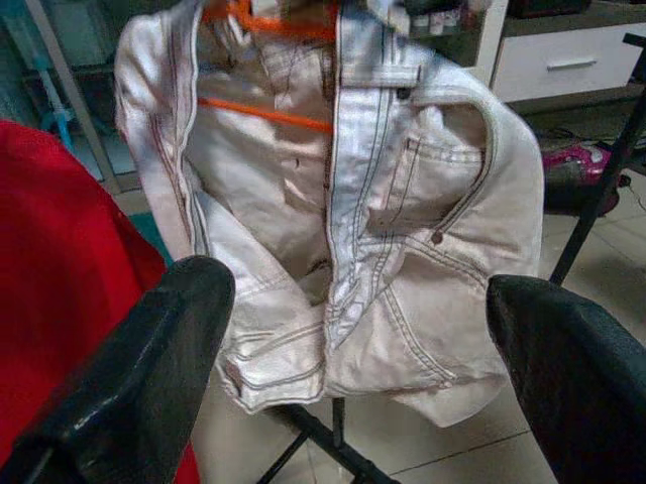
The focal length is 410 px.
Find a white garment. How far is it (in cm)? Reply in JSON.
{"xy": [361, 239], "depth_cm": 34.1}
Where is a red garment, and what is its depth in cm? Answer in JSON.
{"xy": [77, 266], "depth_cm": 29.2}
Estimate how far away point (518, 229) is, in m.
0.30
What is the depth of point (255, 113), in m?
0.33
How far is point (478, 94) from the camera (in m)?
0.26
